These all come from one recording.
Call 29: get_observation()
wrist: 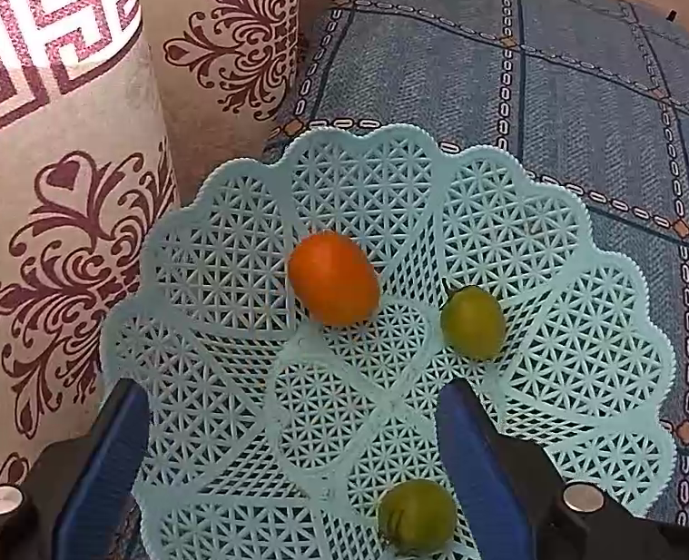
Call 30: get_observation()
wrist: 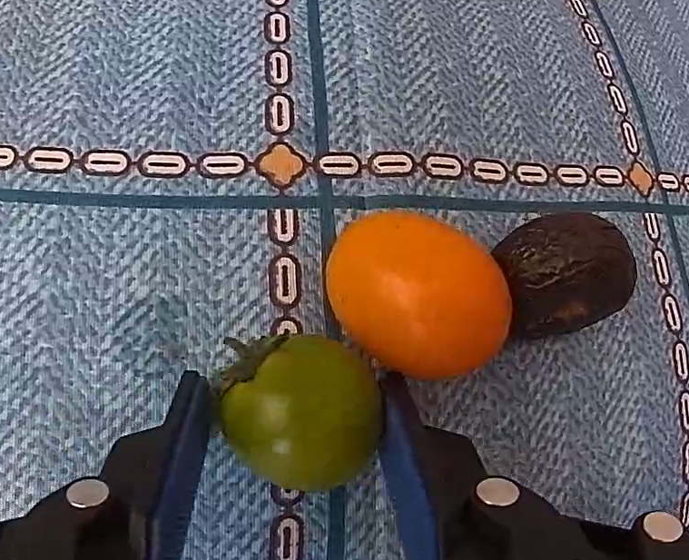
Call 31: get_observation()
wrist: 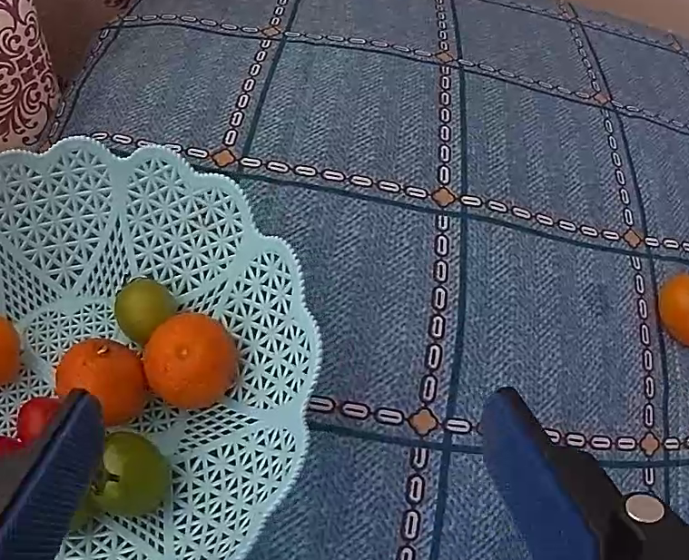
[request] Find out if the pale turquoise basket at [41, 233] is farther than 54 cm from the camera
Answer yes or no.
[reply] No.
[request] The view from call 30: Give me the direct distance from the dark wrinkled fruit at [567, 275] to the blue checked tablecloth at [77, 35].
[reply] Roughly 15.3 cm.
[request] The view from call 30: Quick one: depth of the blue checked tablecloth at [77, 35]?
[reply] Roughly 14.4 cm.
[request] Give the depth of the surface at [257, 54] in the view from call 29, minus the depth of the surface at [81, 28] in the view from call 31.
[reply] -13.1 cm.
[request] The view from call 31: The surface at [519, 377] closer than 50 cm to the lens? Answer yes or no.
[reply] Yes.
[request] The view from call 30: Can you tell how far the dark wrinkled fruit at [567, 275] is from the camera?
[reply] Roughly 12.5 cm.
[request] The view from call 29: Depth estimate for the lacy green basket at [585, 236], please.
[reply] Roughly 23.2 cm.
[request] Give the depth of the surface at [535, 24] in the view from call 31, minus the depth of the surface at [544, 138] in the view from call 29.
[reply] 10.9 cm.
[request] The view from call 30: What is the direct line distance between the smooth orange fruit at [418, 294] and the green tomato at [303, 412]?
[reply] Roughly 3.3 cm.
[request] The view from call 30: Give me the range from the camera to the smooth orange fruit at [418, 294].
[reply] Roughly 11.4 cm.
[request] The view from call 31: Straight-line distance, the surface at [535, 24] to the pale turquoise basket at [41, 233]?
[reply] Roughly 42.1 cm.
